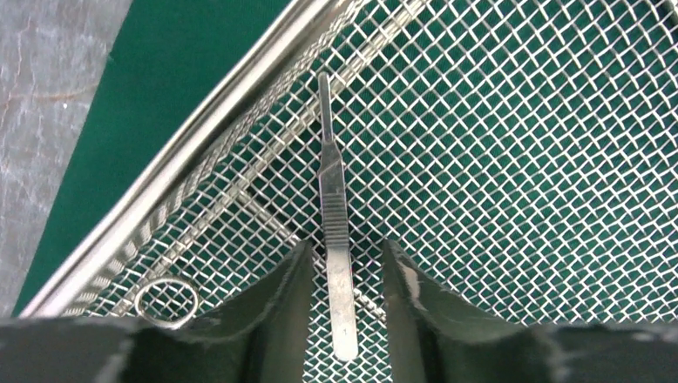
If I'm looking through this camera, how far away is point 418,240 (cm)? Digits only. -> 15.1
How far back from the lens is point 483,313 (cm)? Digits only. -> 7.7
Estimate depth: point 580,138. (in cm) Digits only. -> 13.3
Do you think point 606,117 or point 550,277 is closer to the camera? -> point 606,117
